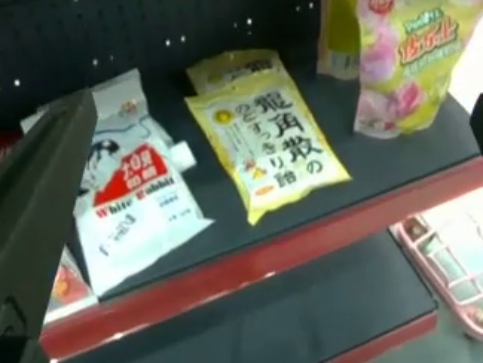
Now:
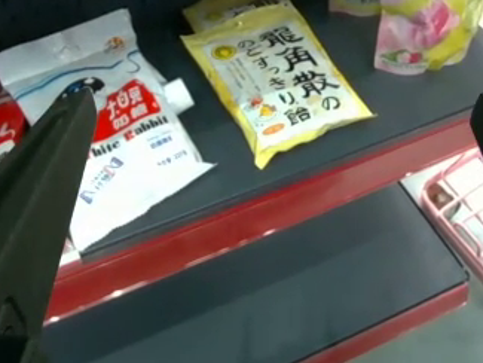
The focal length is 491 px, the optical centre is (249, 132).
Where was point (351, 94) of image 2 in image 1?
[332, 158]
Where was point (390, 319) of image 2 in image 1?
[364, 343]
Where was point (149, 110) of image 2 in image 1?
[158, 172]
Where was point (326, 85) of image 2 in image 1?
[311, 150]
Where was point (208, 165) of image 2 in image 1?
[208, 222]
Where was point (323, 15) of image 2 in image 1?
[311, 77]
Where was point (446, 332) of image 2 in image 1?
[416, 355]
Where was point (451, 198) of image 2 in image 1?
[425, 231]
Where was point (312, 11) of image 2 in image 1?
[302, 73]
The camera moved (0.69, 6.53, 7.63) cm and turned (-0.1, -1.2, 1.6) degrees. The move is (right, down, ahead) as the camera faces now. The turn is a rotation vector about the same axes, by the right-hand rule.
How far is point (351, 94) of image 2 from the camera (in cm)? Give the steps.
Same point in image 1: (332, 158)
Lens distortion: small
Corrected for the turn = (332, 158) rotated by (0.1, 1.2, -1.6) degrees = (343, 155)
Parallax in y = 155 - 94 = 61 px
Pixels from centre = 155 - 132 = 23 px
Depth = (focal length * move down - pixels from centre * move ahead) / parallax = (491 * 6.53 - 23 * 7.63) / 61 = (3206.23 - 175.49) / 61 = 3030.74 / 61 = 49.7 cm
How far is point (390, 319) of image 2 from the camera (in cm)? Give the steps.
Same point in image 1: (364, 343)
Lens distortion: small
Corrected for the turn = (364, 343) rotated by (0.1, 1.2, -1.6) degrees = (381, 340)
Parallax in y = 340 - 319 = 21 px
Pixels from centre = 340 - 132 = 208 px
Depth = (focal length * move down - pixels from centre * move ahead) / parallax = (491 * 6.53 - 208 * 7.63) / 21 = (3206.23 - 1587.04) / 21 = 1619.19 / 21 = 77.1 cm
